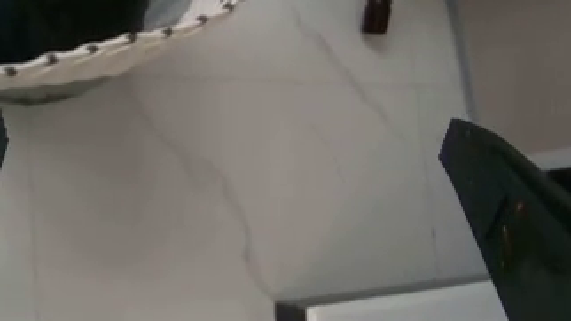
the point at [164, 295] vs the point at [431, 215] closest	the point at [164, 295]
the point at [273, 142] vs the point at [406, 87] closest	the point at [273, 142]
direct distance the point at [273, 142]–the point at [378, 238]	0.298 m
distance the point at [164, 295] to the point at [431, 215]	0.626 m
